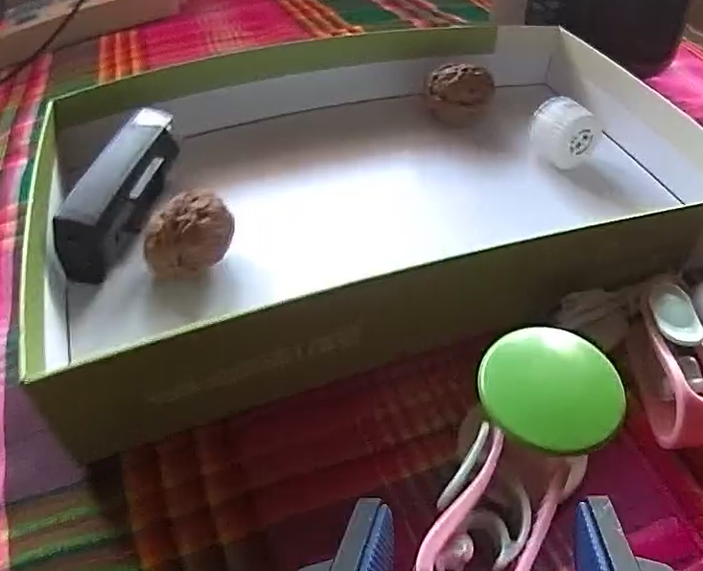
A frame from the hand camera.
[request] How much is the distance from the round green cap at (550, 388) to the green box at (330, 326), in mm? Just the number.
[reply] 52
[request] Taking 260mm as the threshold, is the round green cap at (550, 388) beyond it from the camera?
[reply] Nope
[request] Which of the green box at (330, 326) or the white ribbed cap at (565, 131) is the shorter distance from the camera?
[reply] green box
[request] what depth is the walnut at (188, 232) at
Answer in mm. Just the number.
[reply] 169
[request] If I'm looking through this camera, how far away is point (681, 513), in mm? Just the number.
[reply] 126
[request] Check the photo: how much farther is point (634, 197) than point (503, 437), in mm? Just the number.
[reply] 100
[request] How far does the camera sit from point (313, 108), in mm? Just the number.
[reply] 259
[request] In this picture, how far from the camera is point (597, 476), in mm? Just the number.
[reply] 135
